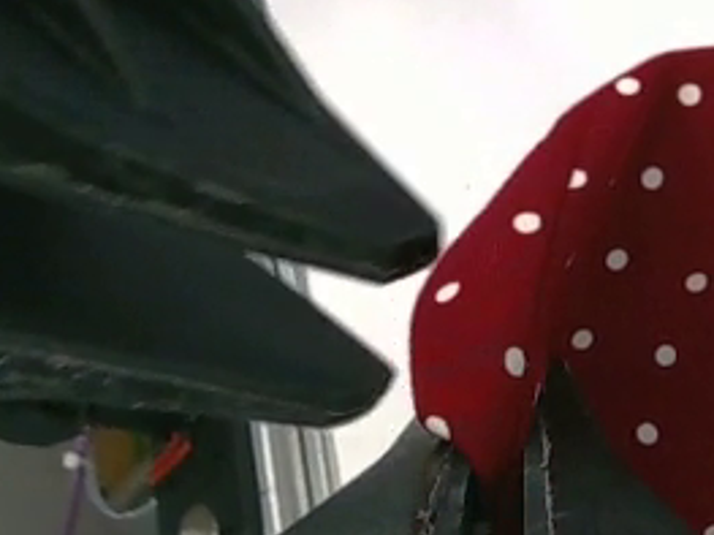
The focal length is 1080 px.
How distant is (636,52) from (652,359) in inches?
11.20

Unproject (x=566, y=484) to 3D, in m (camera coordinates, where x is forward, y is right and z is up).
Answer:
(0.093, 0.019, -0.019)

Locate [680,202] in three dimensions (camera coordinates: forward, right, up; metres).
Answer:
(0.141, 0.044, 0.009)

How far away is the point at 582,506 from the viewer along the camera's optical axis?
0.09 m

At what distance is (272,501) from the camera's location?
514mm

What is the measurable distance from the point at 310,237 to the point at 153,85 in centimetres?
2.6

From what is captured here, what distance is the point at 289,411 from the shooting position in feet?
0.48

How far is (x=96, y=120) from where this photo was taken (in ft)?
0.42

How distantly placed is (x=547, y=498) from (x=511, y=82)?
37.9 centimetres

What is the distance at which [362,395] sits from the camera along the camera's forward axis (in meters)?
0.14

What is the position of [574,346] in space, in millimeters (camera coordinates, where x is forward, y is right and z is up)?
(144, 30, -11)

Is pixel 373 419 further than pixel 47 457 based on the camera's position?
No

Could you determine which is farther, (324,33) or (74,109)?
(324,33)

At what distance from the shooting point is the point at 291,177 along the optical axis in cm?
13.2

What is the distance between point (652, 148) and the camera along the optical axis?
138 mm

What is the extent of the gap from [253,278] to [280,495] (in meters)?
0.38

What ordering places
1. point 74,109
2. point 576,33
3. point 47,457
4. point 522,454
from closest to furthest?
1. point 522,454
2. point 74,109
3. point 576,33
4. point 47,457

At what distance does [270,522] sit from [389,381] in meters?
0.38

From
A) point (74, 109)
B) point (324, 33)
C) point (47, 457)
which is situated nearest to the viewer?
point (74, 109)

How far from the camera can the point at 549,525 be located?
0.277ft

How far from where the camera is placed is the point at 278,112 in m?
0.14

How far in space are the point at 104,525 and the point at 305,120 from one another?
53.8 centimetres

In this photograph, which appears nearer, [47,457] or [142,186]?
[142,186]
